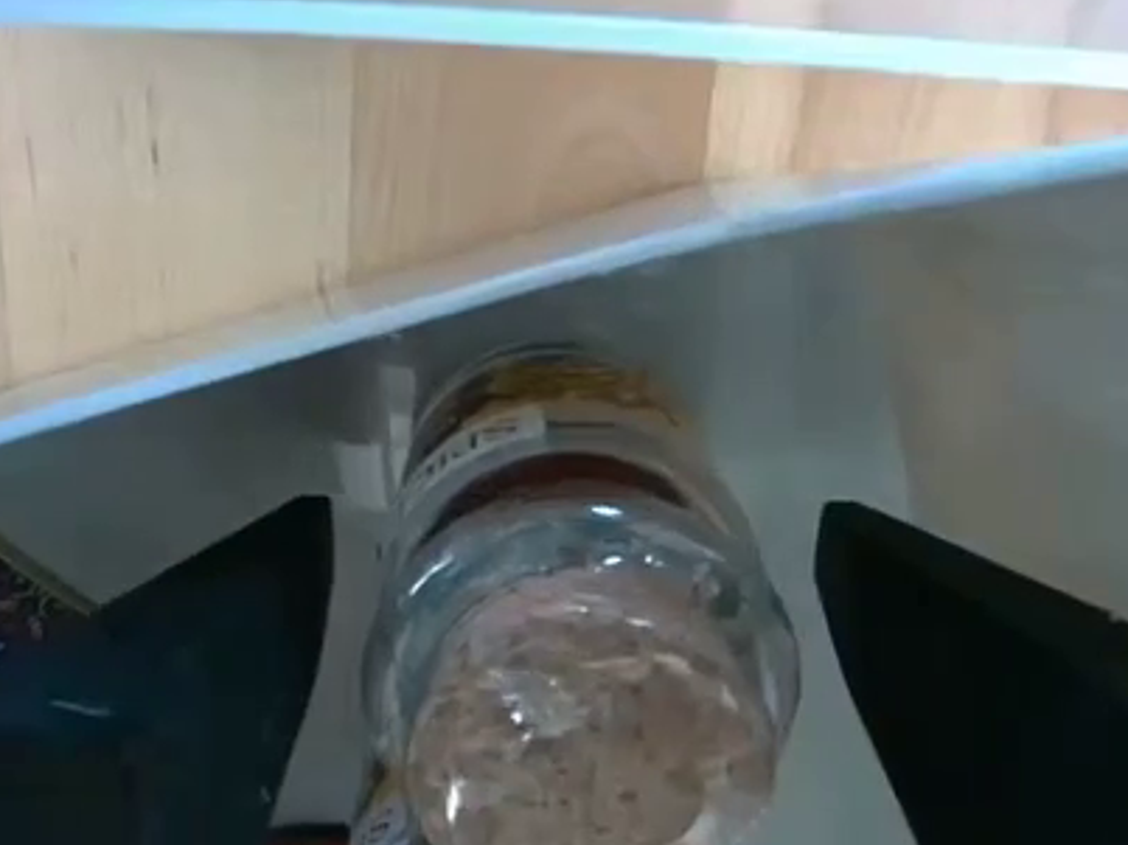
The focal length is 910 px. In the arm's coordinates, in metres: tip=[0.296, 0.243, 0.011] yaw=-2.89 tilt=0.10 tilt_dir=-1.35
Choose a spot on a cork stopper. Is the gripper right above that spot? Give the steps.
Cork stopper: at (596, 745)
Spot straight below the gripper: (571, 537)
Offset right in the image ≈ -0.001 m
Offset up in the image ≈ -0.001 m
Image right, in the arm's axes = (cos(yaw), sin(yaw)) = (cos(-2.89), sin(-2.89)) = (-0.969, -0.249)
Image up, in the arm's axes = (-sin(yaw), cos(yaw)) = (0.249, -0.969)
Move = offset right × image right + offset up × image up = -0.001 × (-0.969, -0.249) + (-0.001) × (0.249, -0.969) = (0.001, 0.001) m
Goal = tip + move = (0.296, 0.243) + (0.001, 0.001) = (0.297, 0.244) m
Distance to move = √(0.001² + 0.001²) = 0.001 m
Lined up (within 0.02 m)? 0.001 < 0.02, so yes
